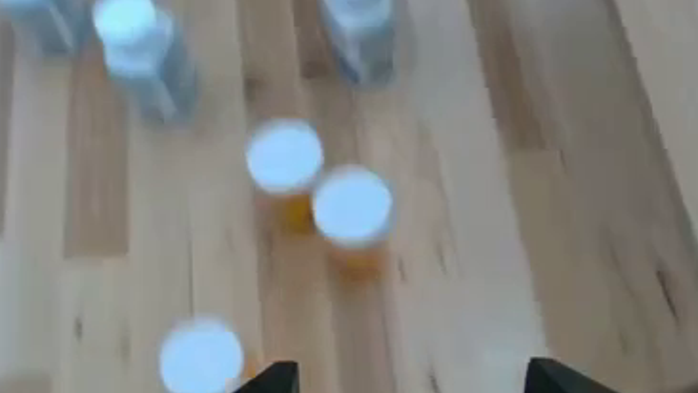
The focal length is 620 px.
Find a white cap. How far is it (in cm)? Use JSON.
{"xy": [353, 199], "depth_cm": 35.2}
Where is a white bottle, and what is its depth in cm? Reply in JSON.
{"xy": [357, 0], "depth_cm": 38.4}
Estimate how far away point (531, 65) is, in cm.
44.9
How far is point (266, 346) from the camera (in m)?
0.397
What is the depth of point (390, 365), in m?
0.388
